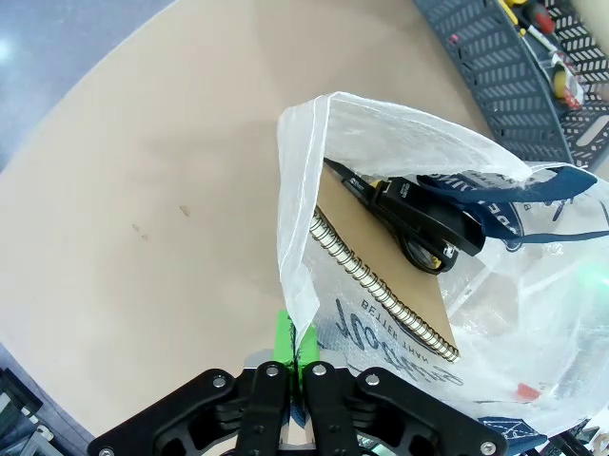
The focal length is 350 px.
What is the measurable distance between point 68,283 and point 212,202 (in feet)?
0.688

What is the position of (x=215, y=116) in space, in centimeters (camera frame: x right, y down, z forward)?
(-8.8, -11.6, 32.2)

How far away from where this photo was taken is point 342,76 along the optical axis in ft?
1.068

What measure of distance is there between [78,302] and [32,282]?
73 millimetres

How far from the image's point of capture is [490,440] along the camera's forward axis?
6.9cm

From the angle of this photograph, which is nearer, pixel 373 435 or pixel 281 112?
pixel 373 435

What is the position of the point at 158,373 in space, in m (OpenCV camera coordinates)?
(-0.183, 0.177, 0.383)

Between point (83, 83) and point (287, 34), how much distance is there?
22.5cm

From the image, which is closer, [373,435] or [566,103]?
[373,435]

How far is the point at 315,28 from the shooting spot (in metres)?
0.310

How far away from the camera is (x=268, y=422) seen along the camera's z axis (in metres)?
0.082

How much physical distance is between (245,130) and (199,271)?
0.156m

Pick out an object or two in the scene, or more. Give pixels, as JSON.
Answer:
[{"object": "brown spiral notebook", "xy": [380, 275]}]

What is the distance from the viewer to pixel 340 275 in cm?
20.9

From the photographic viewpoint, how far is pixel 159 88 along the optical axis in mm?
307

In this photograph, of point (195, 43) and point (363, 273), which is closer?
point (363, 273)

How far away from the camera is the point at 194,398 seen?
0.291 feet

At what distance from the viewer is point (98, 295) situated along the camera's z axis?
351 mm
